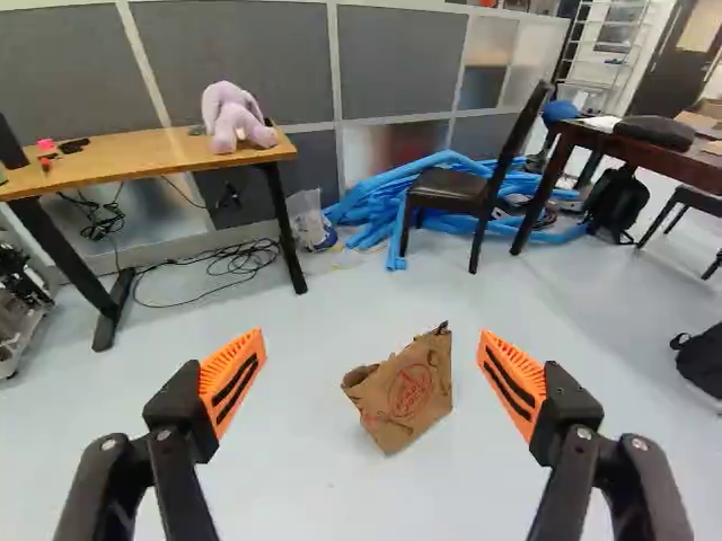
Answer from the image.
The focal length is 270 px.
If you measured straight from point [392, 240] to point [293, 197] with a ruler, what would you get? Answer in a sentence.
It's about 0.62 meters.
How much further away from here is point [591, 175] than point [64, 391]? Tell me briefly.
Estimated 1.20 meters.
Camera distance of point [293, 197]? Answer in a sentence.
It's about 1.54 meters away.
